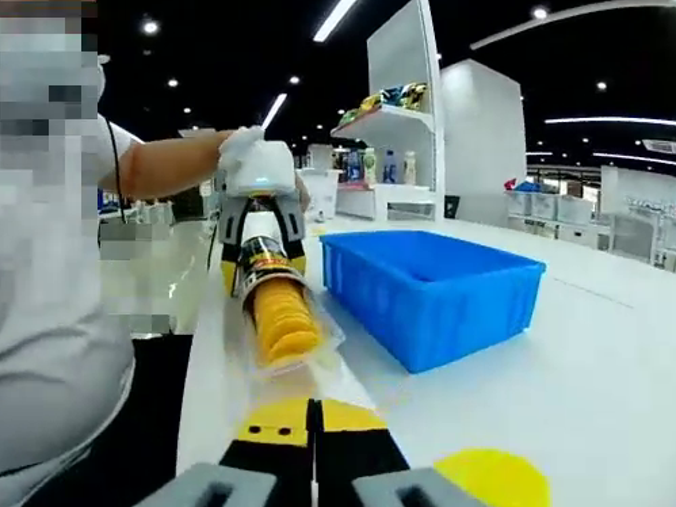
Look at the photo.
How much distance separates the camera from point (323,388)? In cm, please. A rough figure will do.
18

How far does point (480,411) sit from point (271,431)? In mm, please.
144

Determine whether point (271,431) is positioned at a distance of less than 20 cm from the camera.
yes

